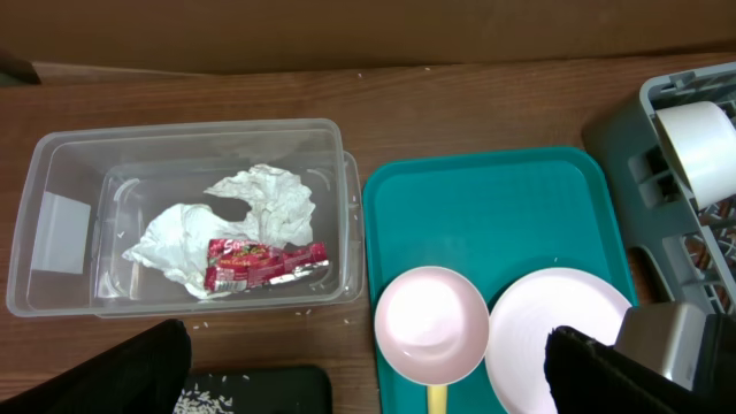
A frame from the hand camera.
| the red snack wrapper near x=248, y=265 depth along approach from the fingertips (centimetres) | 28 |
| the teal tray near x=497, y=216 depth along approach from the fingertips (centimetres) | 34 |
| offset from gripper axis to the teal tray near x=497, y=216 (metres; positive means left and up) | -0.16, -0.14 |
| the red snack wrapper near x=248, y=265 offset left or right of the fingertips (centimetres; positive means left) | 14 |
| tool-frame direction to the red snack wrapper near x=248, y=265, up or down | down |
